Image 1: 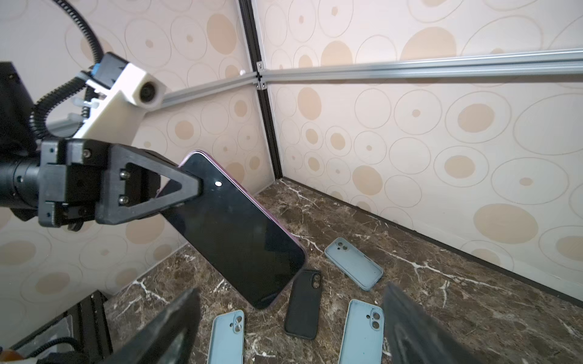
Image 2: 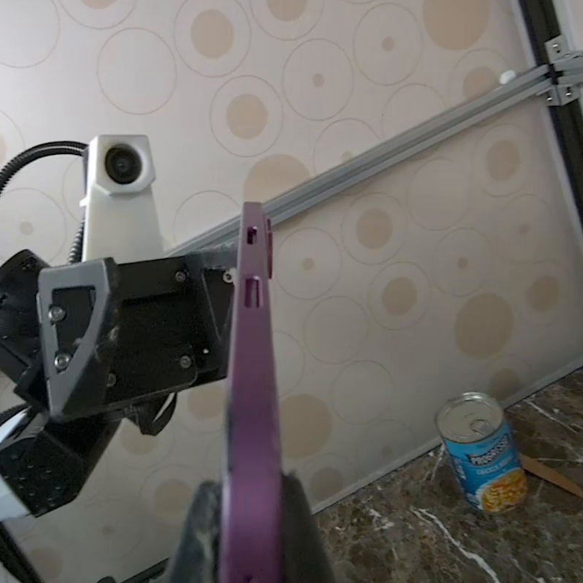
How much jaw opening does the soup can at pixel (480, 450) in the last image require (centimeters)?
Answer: 8.0
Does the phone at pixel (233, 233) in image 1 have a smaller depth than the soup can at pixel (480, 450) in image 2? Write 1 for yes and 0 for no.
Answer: 1
